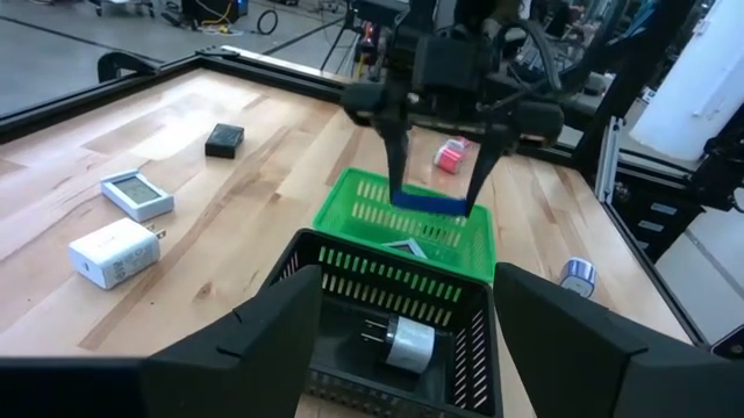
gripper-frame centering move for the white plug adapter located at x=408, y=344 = right by 12 millimetres and down by 116 millimetres
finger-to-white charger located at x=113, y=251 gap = 252 millimetres
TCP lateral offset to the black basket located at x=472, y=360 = right by 54 millimetres
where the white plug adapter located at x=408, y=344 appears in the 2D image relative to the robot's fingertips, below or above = below
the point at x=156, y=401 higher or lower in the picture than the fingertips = lower
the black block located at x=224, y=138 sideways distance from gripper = left by 194 millimetres
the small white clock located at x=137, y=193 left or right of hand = left
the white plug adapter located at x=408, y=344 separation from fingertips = 163 millimetres
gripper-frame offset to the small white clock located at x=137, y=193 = left by 231 millimetres, down by 46 millimetres and forward by 234 millimetres
